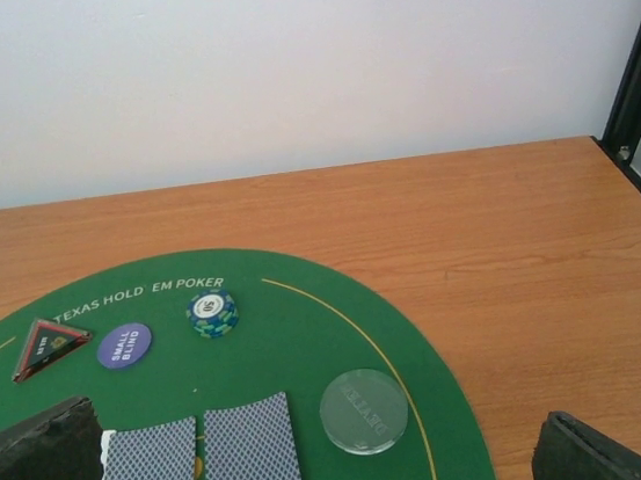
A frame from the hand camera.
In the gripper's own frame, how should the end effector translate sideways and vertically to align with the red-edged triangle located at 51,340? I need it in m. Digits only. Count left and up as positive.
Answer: [+0.238, -0.167]
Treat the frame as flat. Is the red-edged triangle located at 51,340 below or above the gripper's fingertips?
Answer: above
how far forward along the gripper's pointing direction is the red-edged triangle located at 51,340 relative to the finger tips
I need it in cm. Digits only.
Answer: 25.0
